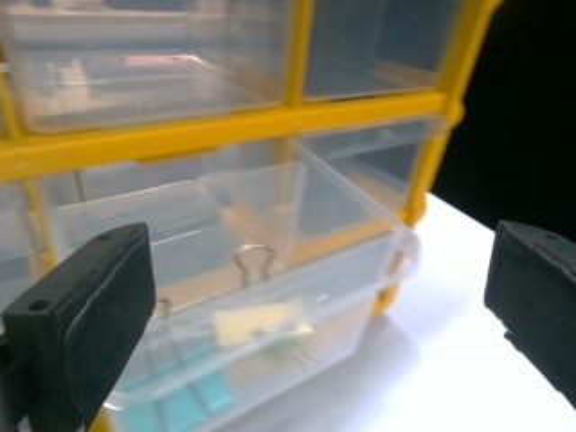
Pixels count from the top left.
- pixel 157,130 depth estimate: 161 millimetres
- pixel 490,85 distance to camera: 1007 millimetres
- deeper object, pixel 519,409 vs pixel 533,123: pixel 533,123
